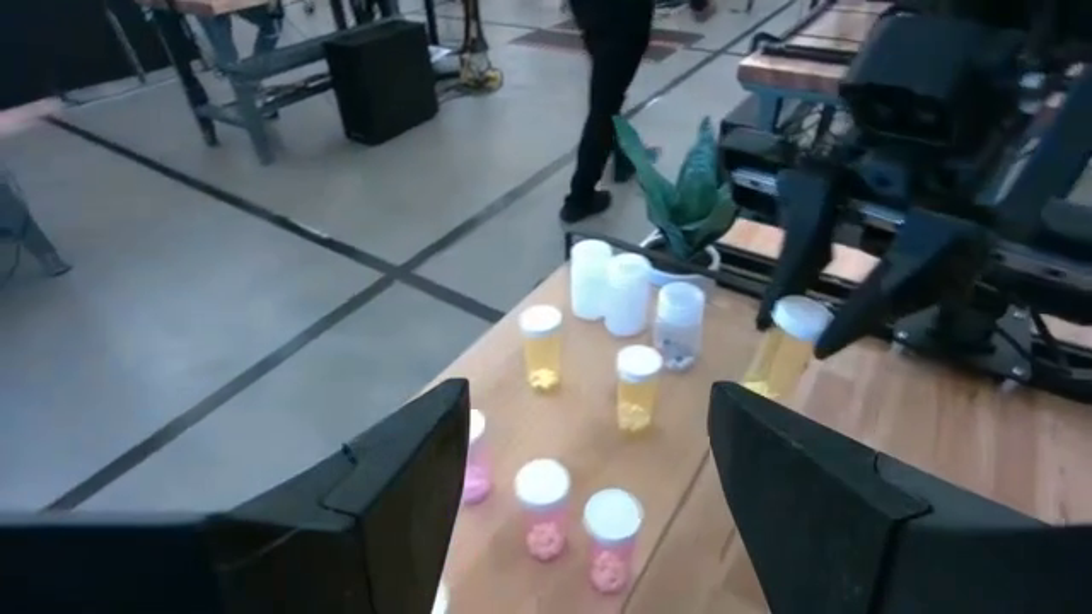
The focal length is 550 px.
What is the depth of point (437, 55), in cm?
427.0
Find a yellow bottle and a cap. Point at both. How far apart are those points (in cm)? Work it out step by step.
Yellow bottle: at (802, 314), depth ≈ 25.7 cm
Cap: at (540, 476), depth ≈ 27.7 cm
Offset across the image ≈ 14.7 cm
Depth offset = 27.7 − 25.7 = 2.0 cm
Straight-line distance = √(offset across the image² + depth offset²) = √(14.7² + 2.0²) = 14.8 cm
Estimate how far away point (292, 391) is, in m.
1.790
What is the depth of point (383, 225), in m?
2.608
